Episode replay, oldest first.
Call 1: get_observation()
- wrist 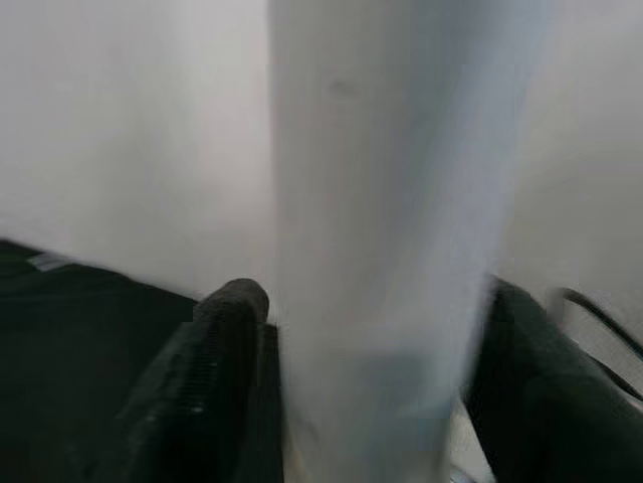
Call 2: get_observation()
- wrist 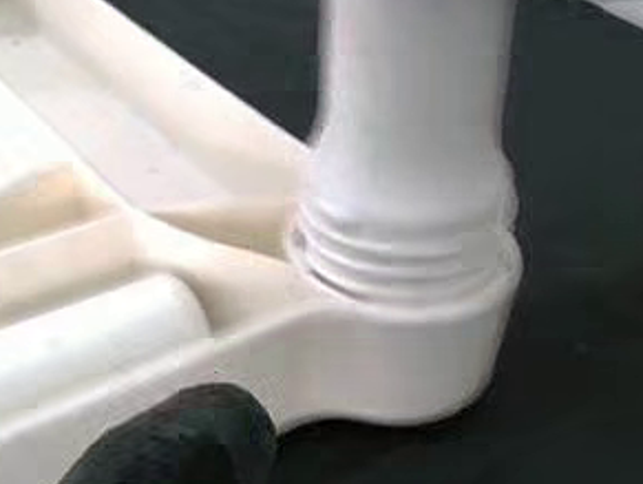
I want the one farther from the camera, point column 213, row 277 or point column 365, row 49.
point column 213, row 277
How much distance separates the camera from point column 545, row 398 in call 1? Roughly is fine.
about 6 cm
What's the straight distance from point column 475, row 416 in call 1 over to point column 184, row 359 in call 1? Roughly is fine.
about 5 cm
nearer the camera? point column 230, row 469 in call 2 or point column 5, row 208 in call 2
point column 230, row 469 in call 2
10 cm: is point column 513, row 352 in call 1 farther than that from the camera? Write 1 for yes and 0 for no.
0
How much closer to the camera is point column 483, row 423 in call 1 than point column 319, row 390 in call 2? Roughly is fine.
15 cm
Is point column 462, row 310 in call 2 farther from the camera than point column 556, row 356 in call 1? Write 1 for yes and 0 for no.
1
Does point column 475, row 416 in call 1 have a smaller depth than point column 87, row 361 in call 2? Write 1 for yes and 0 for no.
1
